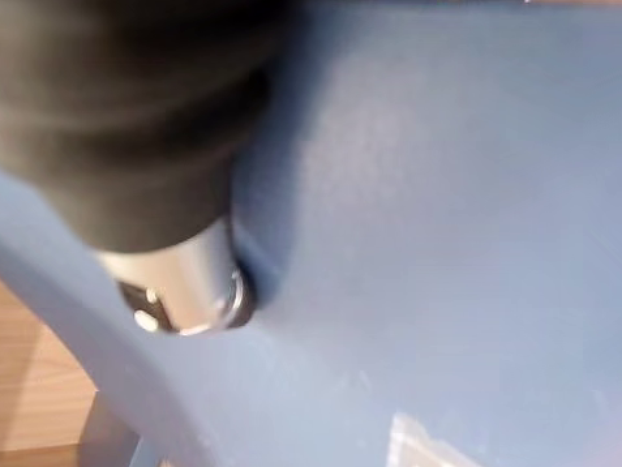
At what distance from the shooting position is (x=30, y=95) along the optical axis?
0.053m

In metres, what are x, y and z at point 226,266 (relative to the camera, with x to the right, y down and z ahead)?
(-0.017, 0.007, 0.083)

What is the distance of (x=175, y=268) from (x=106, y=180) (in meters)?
0.021

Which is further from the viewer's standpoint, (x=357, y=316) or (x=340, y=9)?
(x=357, y=316)

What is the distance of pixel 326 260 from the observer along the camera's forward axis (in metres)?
0.076

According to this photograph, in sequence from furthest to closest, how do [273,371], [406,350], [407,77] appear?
[273,371] > [406,350] > [407,77]

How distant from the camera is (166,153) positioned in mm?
60

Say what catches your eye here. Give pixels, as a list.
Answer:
- folder (501, 215)

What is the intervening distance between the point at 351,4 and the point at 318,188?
0.028 meters

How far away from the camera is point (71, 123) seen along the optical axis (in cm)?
5.5

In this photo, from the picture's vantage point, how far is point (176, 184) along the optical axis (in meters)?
0.066

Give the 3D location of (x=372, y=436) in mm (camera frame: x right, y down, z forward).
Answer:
(13, 44, 91)

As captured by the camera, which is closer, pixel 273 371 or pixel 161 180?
pixel 161 180

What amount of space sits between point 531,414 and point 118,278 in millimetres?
75

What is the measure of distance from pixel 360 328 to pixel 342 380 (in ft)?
0.054

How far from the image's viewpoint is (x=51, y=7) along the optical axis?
0.150 feet

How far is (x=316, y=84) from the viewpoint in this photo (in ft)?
0.203

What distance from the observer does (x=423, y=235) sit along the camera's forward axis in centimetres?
6.3
